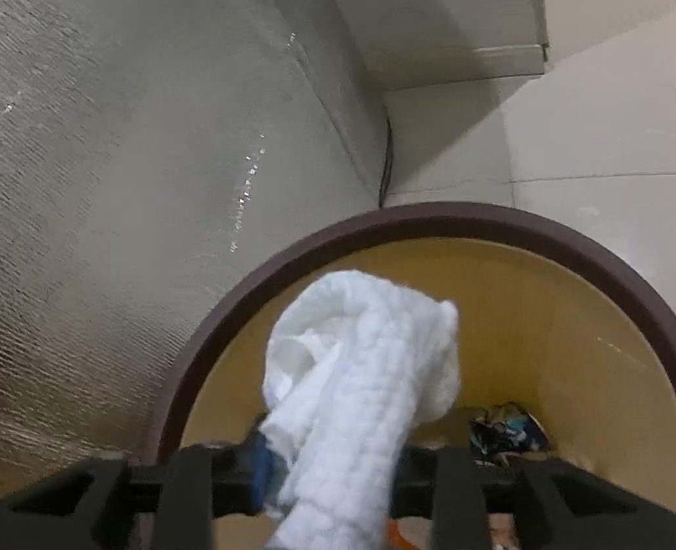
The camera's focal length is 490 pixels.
[request] Is the spot at x=503, y=502 more distant from the camera than 40 mm?
(A) No
(B) Yes
[reply] (B)
[request] farther from camera: the spot at x=357, y=535 or the spot at x=480, y=533?
(A) the spot at x=480, y=533
(B) the spot at x=357, y=535
[reply] (B)
[request] Estimate how far the spot at x=356, y=304 lies from the spot at x=357, y=535 in the physical scene.
(A) 54 mm
(B) 92 mm
(C) 156 mm
[reply] (A)
[request] is the camera less than 2000 mm away from the spot at x=587, y=5
(A) Yes
(B) No
[reply] (A)
[request] How far would I have to move to get from the spot at x=587, y=5 to the spot at x=23, y=156 in a straight line?
(A) 1281 mm
(B) 673 mm
[reply] (A)
[request] Can you tell how far the spot at x=334, y=77 is from the camera?
(A) 713 mm
(B) 1336 mm
[reply] (A)
